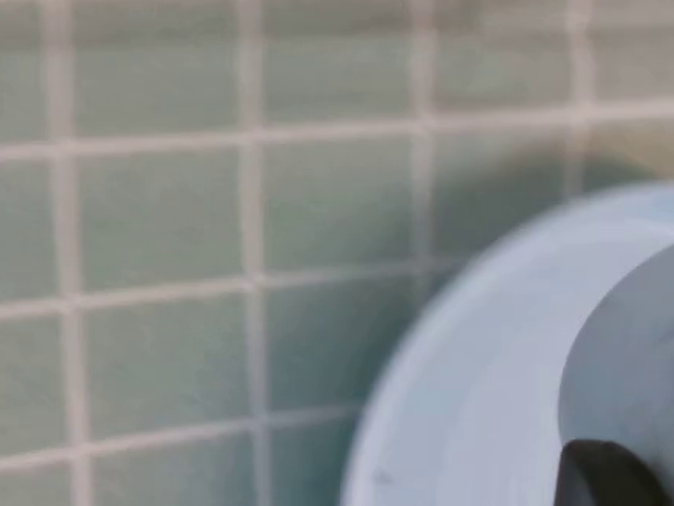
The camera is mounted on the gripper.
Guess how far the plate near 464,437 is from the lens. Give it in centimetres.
approx. 29.6 cm
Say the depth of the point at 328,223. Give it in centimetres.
approx. 28.3 cm
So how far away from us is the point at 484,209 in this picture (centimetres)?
approx. 29.7 cm
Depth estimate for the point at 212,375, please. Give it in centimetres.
approx. 27.4 cm
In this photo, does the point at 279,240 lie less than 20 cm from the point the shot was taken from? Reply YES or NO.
NO
